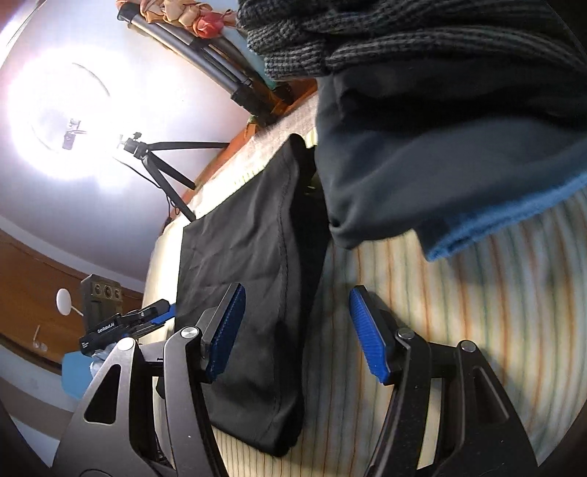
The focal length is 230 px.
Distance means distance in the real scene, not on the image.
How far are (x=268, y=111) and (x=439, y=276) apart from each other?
0.281 metres

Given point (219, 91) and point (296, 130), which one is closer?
point (296, 130)

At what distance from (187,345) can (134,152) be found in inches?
15.55

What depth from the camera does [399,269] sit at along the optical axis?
0.098m

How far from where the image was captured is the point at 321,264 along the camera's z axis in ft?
0.444

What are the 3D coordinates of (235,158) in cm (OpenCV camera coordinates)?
(-8.8, -12.2, 31.9)

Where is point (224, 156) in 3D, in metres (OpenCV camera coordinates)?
(-0.129, -0.153, 0.385)

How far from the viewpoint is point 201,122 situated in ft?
1.180

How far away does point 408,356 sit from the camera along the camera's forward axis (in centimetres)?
6.2

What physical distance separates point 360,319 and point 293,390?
0.183 feet

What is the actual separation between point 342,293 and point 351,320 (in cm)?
1.6

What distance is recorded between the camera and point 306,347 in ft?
0.410

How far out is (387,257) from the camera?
10.4cm

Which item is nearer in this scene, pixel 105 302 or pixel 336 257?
pixel 336 257

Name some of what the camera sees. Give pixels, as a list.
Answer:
- pants (242, 257)

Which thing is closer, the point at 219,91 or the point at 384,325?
the point at 384,325

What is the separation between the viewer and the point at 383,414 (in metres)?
0.075

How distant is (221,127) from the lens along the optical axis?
375mm
